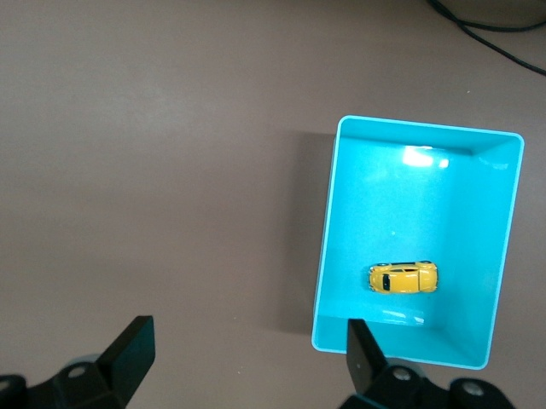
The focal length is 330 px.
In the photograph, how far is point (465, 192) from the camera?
1.651 feet

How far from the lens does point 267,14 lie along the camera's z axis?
502 mm

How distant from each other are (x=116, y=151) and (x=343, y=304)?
0.444m

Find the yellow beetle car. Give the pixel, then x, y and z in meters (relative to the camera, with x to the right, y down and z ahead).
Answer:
(403, 277), at (0.194, 0.108, 0.495)

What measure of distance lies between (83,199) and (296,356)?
43.7 cm

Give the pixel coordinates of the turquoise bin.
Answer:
(328, 256)

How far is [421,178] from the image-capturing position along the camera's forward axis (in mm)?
514

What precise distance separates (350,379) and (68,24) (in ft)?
2.402

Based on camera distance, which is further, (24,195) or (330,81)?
(24,195)

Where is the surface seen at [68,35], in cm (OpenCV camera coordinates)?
(-32.6, -27.1, 51.8)

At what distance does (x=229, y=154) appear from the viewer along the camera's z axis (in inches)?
20.58

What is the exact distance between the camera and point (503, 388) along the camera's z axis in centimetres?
53.4

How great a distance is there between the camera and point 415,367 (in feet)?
1.750

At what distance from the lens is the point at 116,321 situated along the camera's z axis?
55.5 cm

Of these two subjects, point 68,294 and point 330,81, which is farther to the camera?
point 68,294

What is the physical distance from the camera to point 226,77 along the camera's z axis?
513 mm

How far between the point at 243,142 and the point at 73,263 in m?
0.350

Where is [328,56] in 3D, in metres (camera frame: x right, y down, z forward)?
(0.081, -0.229, 0.503)
